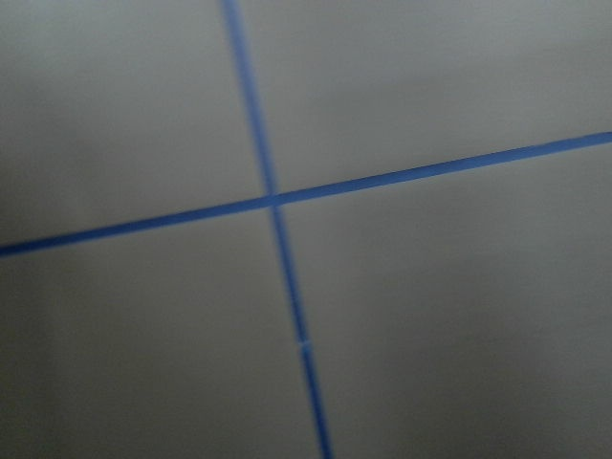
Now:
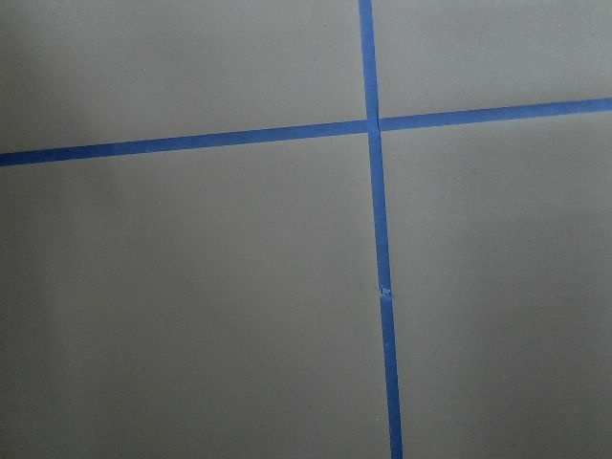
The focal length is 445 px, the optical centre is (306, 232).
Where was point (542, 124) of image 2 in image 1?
[420, 184]
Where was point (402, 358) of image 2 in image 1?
[325, 400]
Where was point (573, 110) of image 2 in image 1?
[446, 168]
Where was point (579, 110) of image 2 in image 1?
[451, 167]
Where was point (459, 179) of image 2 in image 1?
[354, 238]
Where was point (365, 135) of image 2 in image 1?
[268, 209]
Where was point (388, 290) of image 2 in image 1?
[306, 341]
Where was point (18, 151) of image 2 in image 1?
out of view
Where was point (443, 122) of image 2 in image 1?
[333, 192]
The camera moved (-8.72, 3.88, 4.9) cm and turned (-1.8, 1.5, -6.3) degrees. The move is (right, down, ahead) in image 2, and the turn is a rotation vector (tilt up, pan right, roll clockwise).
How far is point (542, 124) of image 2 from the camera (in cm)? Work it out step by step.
In image 1: (420, 184)
Lens distortion: small
With the camera's turn undone = (420, 184) rotated by (1.8, -1.5, 6.3) degrees = (413, 182)
Disparity in x = 413 − 542 = -129 px
Pixels from centre = 413 − 306 = 107 px
Depth = (focal length × move right − pixels from centre × move ahead) / disparity = (445 × (-8.72) − 107 × 4.9) / (-129) = (-3880.4 − 524.3) / (-129) = -4404.7 / (-129) = 34.1 cm
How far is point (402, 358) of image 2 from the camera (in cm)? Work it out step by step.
In image 1: (325, 400)
Lens distortion: small
With the camera's turn undone = (325, 400) rotated by (1.8, -1.5, 6.3) degrees = (296, 385)
Disparity in x = 296 − 402 = -106 px
Pixels from centre = 296 − 306 = -10 px
Depth = (focal length × move right − pixels from centre × move ahead) / disparity = (445 × (-8.72) − (-10) × 4.9) / (-106) = (-3880.4 − (-49)) / (-106) = -3831.4 / (-106) = 36.1 cm
